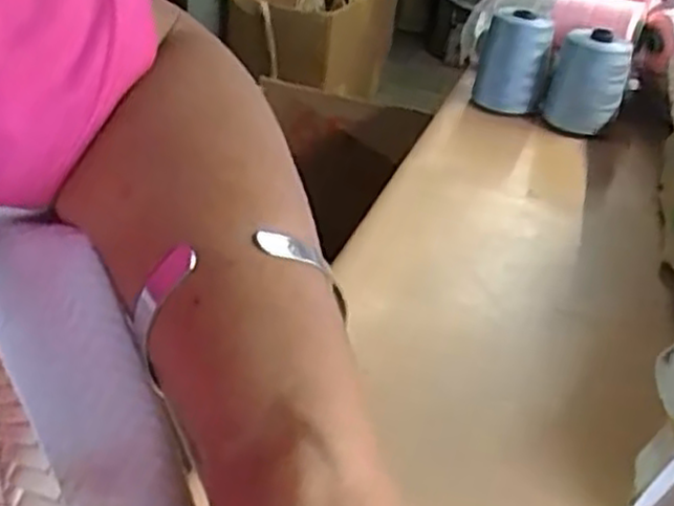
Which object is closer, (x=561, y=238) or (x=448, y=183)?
(x=561, y=238)

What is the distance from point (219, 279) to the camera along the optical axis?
0.188 m

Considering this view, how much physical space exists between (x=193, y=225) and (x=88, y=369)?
0.148 ft

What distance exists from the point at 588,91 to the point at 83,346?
2.627 ft

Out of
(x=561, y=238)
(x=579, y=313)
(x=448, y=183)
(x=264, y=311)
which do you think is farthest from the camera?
(x=448, y=183)

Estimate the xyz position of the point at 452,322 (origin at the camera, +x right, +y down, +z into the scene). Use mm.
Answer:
(91, 55, 617)

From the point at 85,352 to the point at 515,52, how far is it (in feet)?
2.615

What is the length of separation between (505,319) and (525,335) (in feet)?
0.074

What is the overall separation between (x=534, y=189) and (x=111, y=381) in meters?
0.641

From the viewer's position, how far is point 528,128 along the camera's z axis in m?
0.909

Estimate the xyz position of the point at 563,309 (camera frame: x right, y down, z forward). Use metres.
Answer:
(0.179, 0.045, 0.615)

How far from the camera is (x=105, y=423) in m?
0.192

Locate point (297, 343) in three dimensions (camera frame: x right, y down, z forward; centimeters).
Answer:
(-0.9, 2.0, 17.2)

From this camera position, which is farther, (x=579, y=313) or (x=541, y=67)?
(x=541, y=67)

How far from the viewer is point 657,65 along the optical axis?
3.130 feet

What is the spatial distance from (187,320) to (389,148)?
0.981 m

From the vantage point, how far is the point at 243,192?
21.0 centimetres

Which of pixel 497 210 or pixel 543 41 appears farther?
pixel 543 41

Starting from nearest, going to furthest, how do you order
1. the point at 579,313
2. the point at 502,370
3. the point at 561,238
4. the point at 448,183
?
1. the point at 502,370
2. the point at 579,313
3. the point at 561,238
4. the point at 448,183

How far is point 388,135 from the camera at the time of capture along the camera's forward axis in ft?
3.777

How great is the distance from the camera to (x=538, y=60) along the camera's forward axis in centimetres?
90.3

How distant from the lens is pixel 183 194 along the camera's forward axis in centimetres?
21.3

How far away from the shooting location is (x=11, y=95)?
0.708 feet
